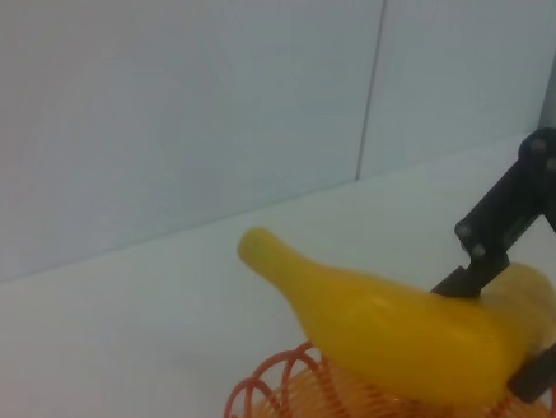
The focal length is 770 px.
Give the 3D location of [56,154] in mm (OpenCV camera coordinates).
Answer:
(-140, -34, 487)

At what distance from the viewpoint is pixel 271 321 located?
1.586ft

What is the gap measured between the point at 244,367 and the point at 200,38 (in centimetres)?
23.3

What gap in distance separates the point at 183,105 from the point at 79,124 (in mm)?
85

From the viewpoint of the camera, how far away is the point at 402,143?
30.56 inches

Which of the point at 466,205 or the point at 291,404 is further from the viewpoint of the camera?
the point at 466,205

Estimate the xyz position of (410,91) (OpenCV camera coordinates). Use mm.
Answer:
(126, -112, 751)

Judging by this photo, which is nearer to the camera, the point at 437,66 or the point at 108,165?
the point at 108,165

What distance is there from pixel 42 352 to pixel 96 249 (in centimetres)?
12.3

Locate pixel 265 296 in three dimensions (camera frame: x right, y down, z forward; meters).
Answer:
(-0.008, 0.058, 0.513)

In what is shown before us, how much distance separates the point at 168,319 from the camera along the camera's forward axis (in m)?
0.474

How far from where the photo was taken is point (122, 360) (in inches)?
16.85

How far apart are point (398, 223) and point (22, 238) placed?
12.32 inches

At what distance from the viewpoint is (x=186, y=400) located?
15.70 inches

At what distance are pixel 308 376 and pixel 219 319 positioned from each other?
0.124 metres

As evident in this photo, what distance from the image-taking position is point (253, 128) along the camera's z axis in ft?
2.003

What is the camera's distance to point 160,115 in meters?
0.536

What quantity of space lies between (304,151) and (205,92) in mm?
136

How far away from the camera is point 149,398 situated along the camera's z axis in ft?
1.305

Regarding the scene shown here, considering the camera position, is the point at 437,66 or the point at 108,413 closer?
the point at 108,413

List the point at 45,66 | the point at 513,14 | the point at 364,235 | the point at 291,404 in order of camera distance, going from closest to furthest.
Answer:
the point at 291,404, the point at 45,66, the point at 364,235, the point at 513,14

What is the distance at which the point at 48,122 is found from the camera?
475 millimetres

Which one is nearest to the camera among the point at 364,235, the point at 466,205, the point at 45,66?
the point at 45,66
